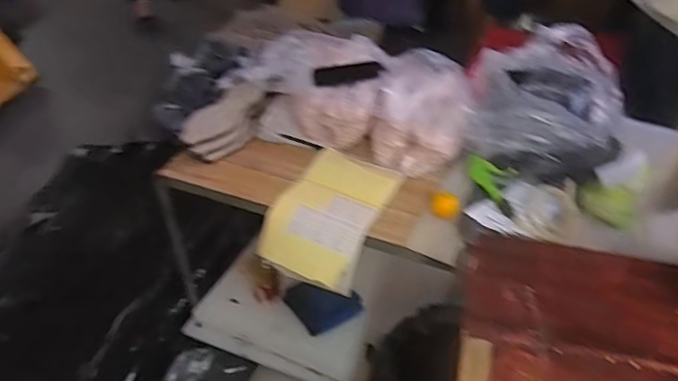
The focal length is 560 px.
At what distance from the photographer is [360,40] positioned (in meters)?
1.423

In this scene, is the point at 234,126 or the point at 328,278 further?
the point at 234,126

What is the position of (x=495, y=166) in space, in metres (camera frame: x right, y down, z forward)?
(0.332, -0.050, 1.176)

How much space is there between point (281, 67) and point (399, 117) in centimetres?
35.2

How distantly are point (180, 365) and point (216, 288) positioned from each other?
250 mm

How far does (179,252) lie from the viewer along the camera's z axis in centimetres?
148.1

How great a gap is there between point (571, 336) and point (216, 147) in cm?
89.5

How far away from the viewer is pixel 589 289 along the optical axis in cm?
74.1

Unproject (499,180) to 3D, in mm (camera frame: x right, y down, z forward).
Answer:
(338, -22, 1171)

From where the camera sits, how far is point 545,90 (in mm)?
1159

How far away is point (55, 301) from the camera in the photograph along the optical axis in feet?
4.948

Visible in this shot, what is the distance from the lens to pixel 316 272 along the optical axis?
109.3cm

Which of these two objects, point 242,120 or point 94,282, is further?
point 94,282

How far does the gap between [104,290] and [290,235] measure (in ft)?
2.581

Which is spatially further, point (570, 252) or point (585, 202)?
point (585, 202)

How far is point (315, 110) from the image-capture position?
1.307 m

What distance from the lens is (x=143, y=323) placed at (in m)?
1.437

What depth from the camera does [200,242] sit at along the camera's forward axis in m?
1.587

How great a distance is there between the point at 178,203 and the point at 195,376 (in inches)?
19.60

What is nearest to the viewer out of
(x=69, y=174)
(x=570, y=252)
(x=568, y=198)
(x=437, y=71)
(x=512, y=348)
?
(x=512, y=348)

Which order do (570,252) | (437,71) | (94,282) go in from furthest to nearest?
(94,282), (437,71), (570,252)

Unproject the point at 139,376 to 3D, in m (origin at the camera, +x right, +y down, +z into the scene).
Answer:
(-0.498, 0.467, 1.390)

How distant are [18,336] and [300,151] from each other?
90.2 centimetres
